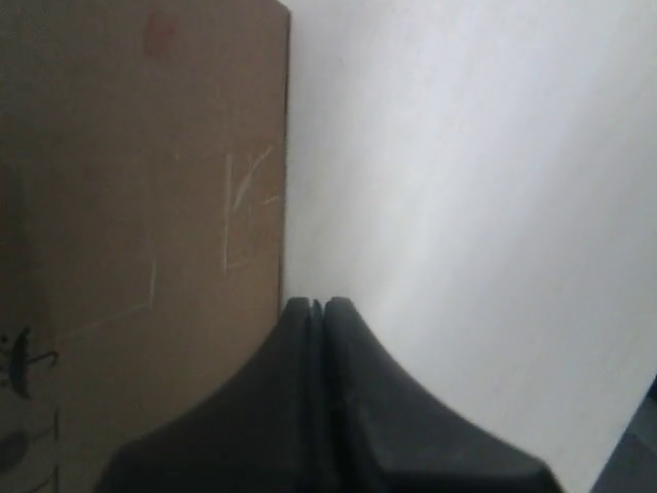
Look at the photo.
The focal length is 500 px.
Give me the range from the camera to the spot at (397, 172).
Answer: 9.8 inches
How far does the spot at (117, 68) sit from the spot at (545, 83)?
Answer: 6.7 inches
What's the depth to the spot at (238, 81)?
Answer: 8.8 inches
